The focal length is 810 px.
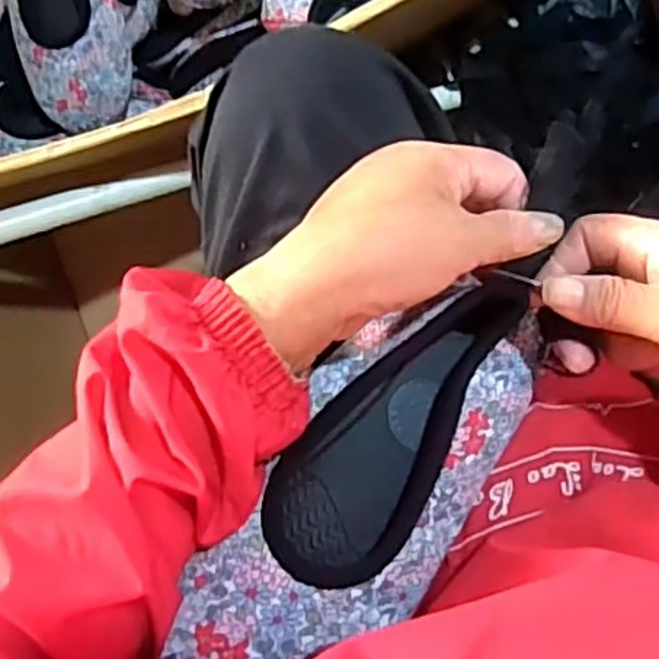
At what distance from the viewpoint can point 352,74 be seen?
422mm

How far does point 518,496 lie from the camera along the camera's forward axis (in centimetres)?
38.9

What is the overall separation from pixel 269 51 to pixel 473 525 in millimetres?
258

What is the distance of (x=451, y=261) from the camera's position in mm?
334

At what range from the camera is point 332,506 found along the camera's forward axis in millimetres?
385

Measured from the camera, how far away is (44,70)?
75.2 cm

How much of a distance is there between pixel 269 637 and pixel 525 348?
17.9 centimetres

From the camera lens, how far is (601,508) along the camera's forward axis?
36.2 cm

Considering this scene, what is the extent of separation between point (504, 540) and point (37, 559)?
0.646 feet

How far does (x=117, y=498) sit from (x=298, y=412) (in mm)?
92

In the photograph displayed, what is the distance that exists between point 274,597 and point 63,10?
602mm

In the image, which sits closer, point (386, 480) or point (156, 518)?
point (156, 518)

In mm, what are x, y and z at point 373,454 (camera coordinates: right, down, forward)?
(21, 59, 392)

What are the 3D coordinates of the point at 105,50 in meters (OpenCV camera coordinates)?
(-0.207, -0.260, 0.745)

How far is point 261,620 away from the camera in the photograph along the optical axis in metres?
0.36

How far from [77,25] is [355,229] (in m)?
0.54

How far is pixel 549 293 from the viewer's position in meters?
0.35

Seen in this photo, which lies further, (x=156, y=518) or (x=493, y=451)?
(x=493, y=451)

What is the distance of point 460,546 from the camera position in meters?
0.39

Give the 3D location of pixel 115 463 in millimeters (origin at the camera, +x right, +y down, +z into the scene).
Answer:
(-80, 49, 308)
